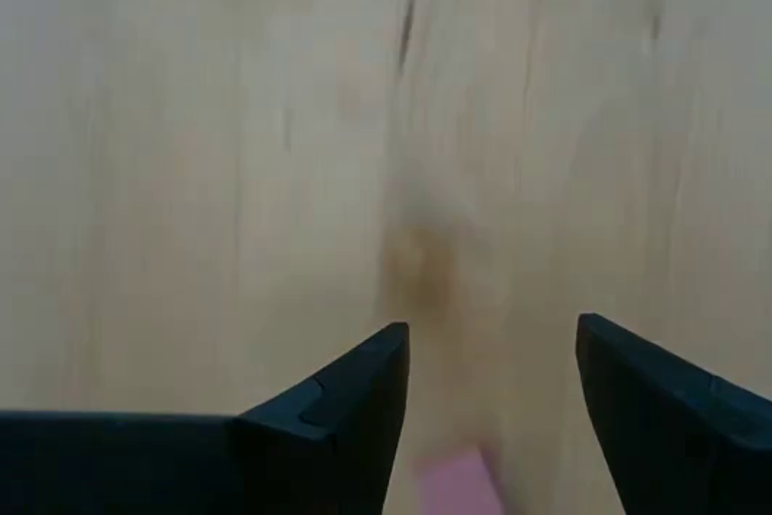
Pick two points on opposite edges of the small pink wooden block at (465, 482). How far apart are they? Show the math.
Physical size ≈ 2.7 cm
Edge pixels: (418, 482), (495, 482)
Apparent size = 495 − 418 = 77 px
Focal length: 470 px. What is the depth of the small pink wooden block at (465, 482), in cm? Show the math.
Depth = focal length × physical size / apparent size = 470 × 2.7 / 77 = 16.5 cm
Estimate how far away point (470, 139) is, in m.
0.165
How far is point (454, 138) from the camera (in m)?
0.164
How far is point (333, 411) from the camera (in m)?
0.061
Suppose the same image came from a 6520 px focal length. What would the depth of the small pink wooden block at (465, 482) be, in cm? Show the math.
Depth = focal length × physical size / apparent size = 6520 × 2.7 / 77 = 228.6 cm
